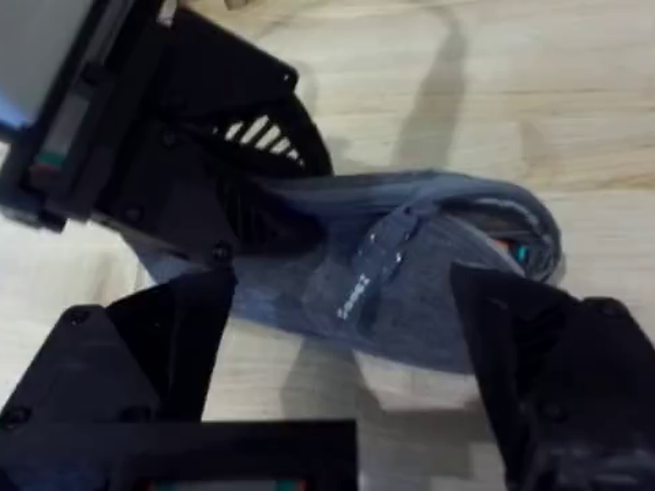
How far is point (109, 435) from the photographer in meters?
0.102

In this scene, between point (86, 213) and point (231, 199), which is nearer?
point (86, 213)

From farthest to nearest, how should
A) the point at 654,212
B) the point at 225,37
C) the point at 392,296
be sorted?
the point at 654,212 > the point at 392,296 > the point at 225,37

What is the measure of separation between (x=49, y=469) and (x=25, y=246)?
13.79 inches

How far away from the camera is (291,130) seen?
0.724 ft

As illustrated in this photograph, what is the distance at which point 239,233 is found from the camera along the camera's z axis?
0.199 m

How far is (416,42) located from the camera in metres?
0.331

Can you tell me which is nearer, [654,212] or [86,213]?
[86,213]

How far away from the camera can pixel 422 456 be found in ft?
0.813

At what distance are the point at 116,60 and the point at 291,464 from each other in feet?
0.459

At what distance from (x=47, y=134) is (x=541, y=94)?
256 mm

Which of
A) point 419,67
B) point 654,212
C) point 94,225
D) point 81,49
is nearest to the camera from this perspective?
point 81,49

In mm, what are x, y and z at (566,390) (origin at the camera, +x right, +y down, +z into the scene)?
(54, 33, 111)

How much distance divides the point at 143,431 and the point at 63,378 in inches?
1.24

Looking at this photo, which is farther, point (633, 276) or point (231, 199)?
point (633, 276)

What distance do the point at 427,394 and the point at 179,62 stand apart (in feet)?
0.634

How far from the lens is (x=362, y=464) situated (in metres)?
0.256

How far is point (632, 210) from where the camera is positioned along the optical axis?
0.823ft

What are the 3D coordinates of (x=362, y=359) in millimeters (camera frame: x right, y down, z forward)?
(19, 63, 275)

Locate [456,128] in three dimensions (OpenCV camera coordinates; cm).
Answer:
(7.8, -7.1, 30.0)

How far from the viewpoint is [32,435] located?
10.4 centimetres

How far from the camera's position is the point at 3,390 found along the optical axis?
354 mm

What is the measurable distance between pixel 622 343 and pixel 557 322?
0.017 meters
